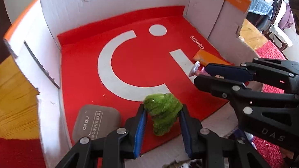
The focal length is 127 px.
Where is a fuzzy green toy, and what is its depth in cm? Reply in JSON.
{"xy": [162, 112], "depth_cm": 10.2}
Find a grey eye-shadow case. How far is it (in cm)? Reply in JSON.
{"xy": [95, 124], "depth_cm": 10.2}
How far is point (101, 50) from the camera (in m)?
0.178
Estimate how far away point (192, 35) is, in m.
0.224
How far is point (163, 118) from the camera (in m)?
0.103
